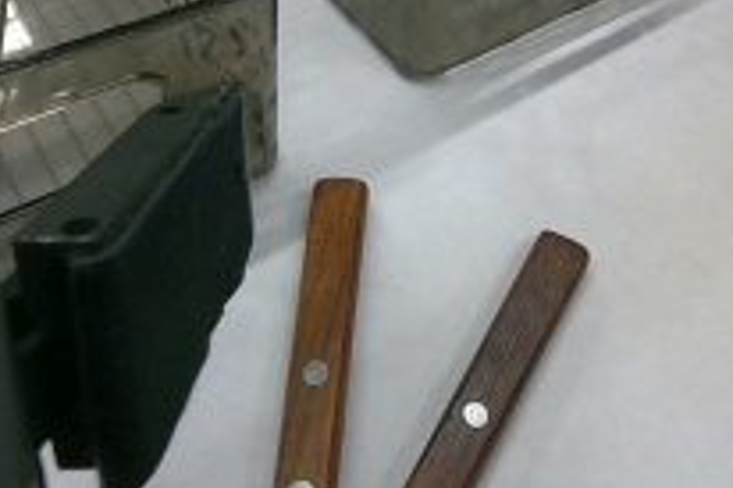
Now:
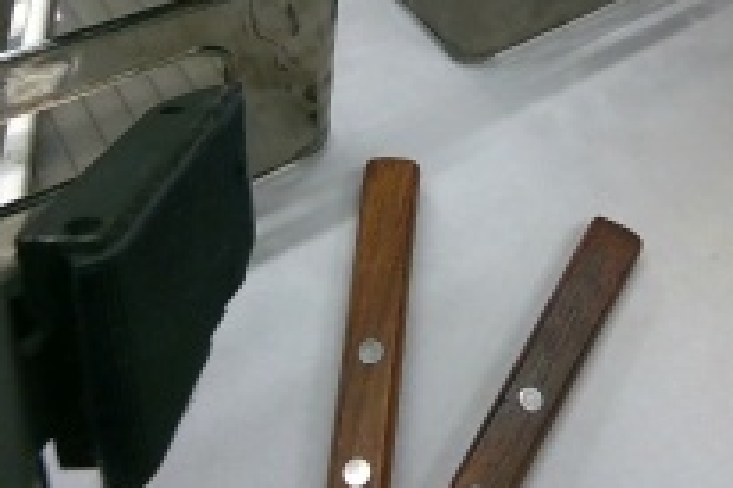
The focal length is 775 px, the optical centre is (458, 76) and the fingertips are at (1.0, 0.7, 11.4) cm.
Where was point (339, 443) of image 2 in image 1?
[283, 466]
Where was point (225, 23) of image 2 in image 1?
[166, 48]
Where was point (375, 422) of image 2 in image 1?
[319, 444]
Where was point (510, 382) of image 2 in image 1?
[455, 400]
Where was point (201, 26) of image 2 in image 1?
[141, 52]
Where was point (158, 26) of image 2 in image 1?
[101, 52]
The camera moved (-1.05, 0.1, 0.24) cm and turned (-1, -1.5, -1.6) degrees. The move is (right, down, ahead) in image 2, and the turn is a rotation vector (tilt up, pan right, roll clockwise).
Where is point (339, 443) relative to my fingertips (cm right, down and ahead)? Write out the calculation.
Match in image 1: (283, 466)
Lens distortion: small
Corrected for the turn = (283, 466) rotated by (1, 1.5, 1.6) degrees = (295, 442)
Shift in x = 295 - 339 = -44 px
Pixels from centre = 295 - 458 = -163 px
Depth = (focal length × move right - pixels from centre × move ahead) / shift = (775 × (-1.05) - (-163) × 0.24) / (-44) = (-813.75 - (-39.12)) / (-44) = -774.63 / (-44) = 17.6 cm
Right of the camera = (x - centre x) × depth / focal length = (339 - 458) × 17.6 / 775 = -2.7 cm
Down from the camera = (y - centre y) × depth / focal length = (443 - 76) × 17.6 / 775 = 8.3 cm
Offset = (right, down, depth) - fingertips = (-2.7, 8.3, 17.6) - (1.0, 0.7, 11.4) = (-3.7, 7.6, 6.2) cm
Would closing now pinch that exact spot? no
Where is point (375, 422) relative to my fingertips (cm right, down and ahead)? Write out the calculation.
Match in image 1: (319, 444)
Lens distortion: small
Corrected for the turn = (319, 444) rotated by (1, 1.5, 1.6) degrees = (331, 422)
Shift in x = 331 - 375 = -44 px
Pixels from centre = 331 - 458 = -127 px
Depth = (focal length × move right - pixels from centre × move ahead) / shift = (775 × (-1.05) - (-127) × 0.24) / (-44) = (-813.75 - (-30.48)) / (-44) = -783.27 / (-44) = 17.8 cm
Right of the camera = (x - centre x) × depth / focal length = (375 - 458) × 17.8 / 775 = -1.9 cm
Down from the camera = (y - centre y) × depth / focal length = (422 - 76) × 17.8 / 775 = 7.9 cm
Offset = (right, down, depth) - fingertips = (-1.9, 7.9, 17.8) - (1.0, 0.7, 11.4) = (-2.9, 7.2, 6.4) cm
Would closing now pinch that exact spot? no
